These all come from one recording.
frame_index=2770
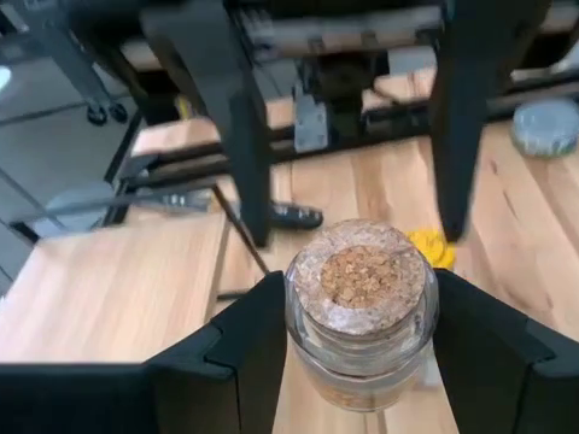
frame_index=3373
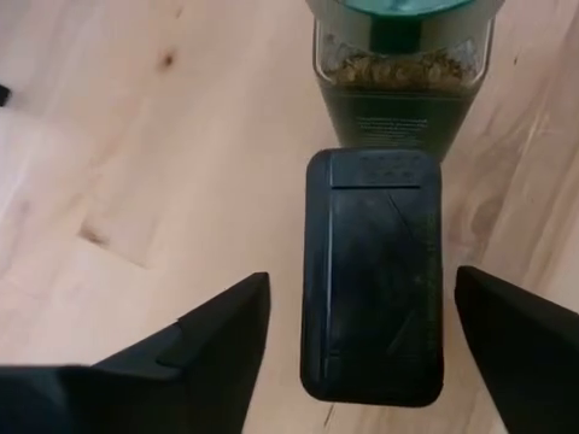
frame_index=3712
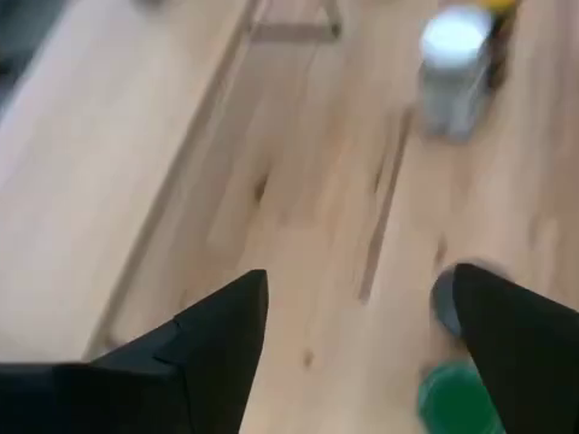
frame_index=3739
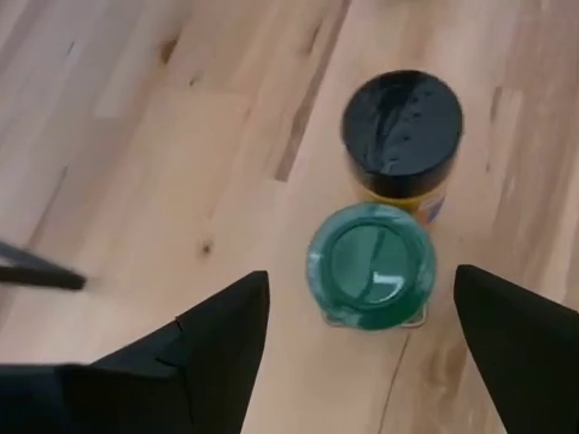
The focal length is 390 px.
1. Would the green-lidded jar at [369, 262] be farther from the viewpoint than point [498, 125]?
No
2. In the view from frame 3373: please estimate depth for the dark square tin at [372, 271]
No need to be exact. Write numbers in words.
Nine centimetres
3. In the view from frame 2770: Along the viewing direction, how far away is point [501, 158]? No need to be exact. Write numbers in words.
Fifty centimetres
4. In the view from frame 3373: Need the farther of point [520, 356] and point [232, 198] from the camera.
Point [232, 198]
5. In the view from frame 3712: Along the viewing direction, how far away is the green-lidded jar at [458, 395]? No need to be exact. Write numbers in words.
Nineteen centimetres
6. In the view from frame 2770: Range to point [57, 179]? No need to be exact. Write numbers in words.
Two hundred twenty-eight centimetres
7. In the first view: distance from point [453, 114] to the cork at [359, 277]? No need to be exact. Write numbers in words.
Six centimetres
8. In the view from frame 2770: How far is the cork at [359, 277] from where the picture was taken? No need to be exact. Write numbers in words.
Nine centimetres
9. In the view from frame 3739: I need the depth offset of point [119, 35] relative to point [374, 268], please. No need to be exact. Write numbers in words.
Twenty-two centimetres
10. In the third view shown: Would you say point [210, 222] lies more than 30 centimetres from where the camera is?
Yes
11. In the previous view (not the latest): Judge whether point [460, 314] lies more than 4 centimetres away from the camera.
Yes
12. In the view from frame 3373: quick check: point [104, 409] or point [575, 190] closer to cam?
Point [104, 409]
